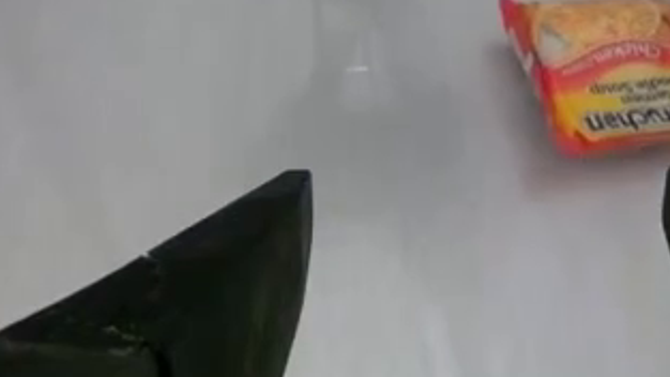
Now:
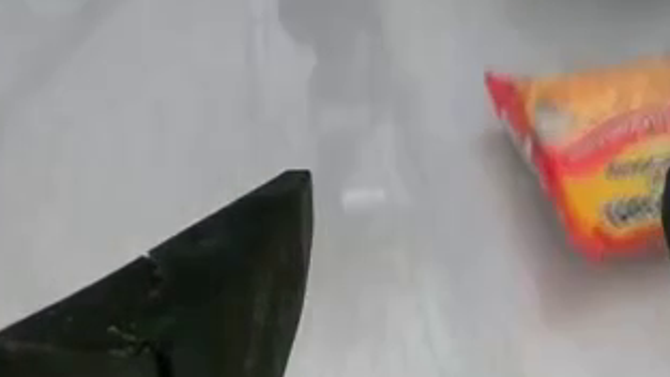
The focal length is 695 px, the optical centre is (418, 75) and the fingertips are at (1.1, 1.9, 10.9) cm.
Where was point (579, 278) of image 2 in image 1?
[559, 169]
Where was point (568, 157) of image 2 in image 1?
[561, 74]
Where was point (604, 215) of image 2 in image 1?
[584, 122]
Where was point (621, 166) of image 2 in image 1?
[603, 85]
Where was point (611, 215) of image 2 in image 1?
[590, 122]
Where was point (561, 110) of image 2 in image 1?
[560, 34]
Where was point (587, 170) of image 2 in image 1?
[575, 86]
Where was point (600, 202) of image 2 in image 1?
[582, 112]
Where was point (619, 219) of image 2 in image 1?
[596, 126]
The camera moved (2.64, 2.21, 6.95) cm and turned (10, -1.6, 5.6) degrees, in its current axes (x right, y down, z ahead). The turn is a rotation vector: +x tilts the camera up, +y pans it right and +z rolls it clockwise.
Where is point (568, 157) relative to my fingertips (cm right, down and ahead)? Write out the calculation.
Same point in image 1: (561, 74)
Lens distortion: small
With the camera's turn undone = (561, 74) rotated by (-10, 1.6, -5.6) degrees = (589, 181)
Shift in y = 181 - 157 = 24 px
Pixels from centre = 181 - 75 = 106 px
Depth = (focal length * move down - pixels from centre * move ahead) / shift = (695 * 2.21 - 106 * 6.95) / 24 = (1535.95 - 736.7) / 24 = 799.25 / 24 = 33.3 cm
Right of the camera = (x - centre x) * depth / focal length = (568 - 418) * 33.3 / 695 = 7.2 cm
Down from the camera = (y - centre y) * depth / focal length = (157 - 75) * 33.3 / 695 = 3.9 cm
Offset = (right, down, depth) - fingertips = (7.2, 3.9, 33.3) - (1.1, 1.9, 10.9) = (6.1, 2.0, 22.4) cm
Is that point where the fingertips would close? no
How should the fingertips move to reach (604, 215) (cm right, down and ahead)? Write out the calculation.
Same point in image 1: (584, 122)
Lens distortion: small, but there's too little parallax to triangulate reliably
Depth by eye ~ 30.2 cm
Right of the camera = (x - centre x) * depth / focal length = (604 - 418) * 30.2 / 695 = 8.1 cm
Down from the camera = (y - centre y) * depth / focal length = (215 - 75) * 30.2 / 695 = 6.1 cm
Offset = (right, down, depth) - fingertips = (8.1, 6.1, 30.2) - (1.1, 1.9, 10.9) = (7.0, 4.2, 19.3) cm
Is that point where the fingertips would close? no
